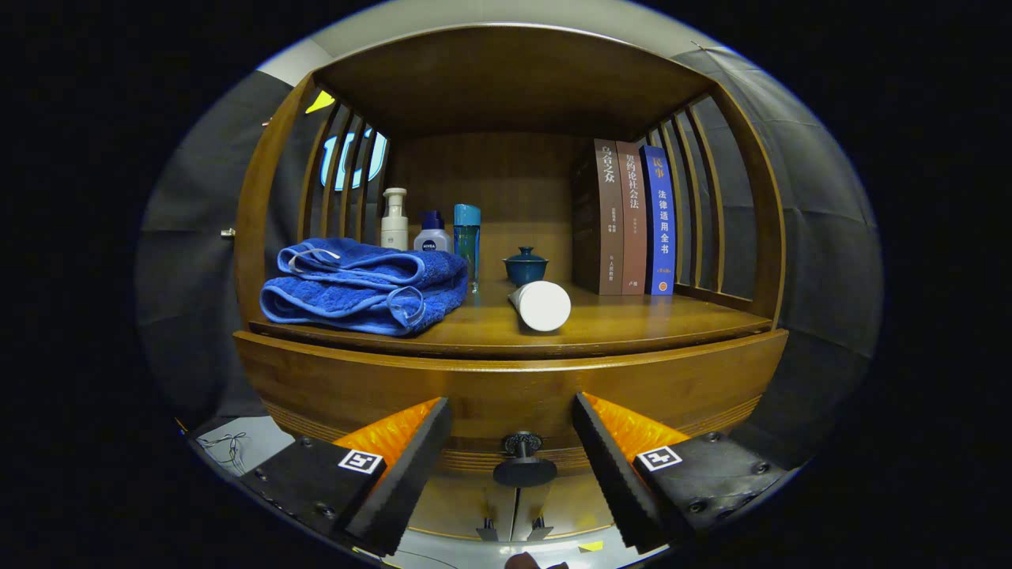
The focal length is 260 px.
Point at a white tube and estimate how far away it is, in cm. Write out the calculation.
Location: (539, 299)
Edge pixels: (522, 318), (564, 291)
Apparent span = √((564 − 522)² + (318 − 291)²) = 50 px
Actual span ≈ 3.7 cm
Distance = focal length × actual span ÷ apparent span = 260 × 3.7 ÷ 50 = 19.2 cm
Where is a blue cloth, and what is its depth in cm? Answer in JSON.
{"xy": [381, 291], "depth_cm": 17.6}
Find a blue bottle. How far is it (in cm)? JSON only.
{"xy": [465, 212], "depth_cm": 34.5}
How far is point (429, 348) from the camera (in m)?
0.153
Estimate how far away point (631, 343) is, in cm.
15.6
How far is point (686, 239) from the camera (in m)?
0.328
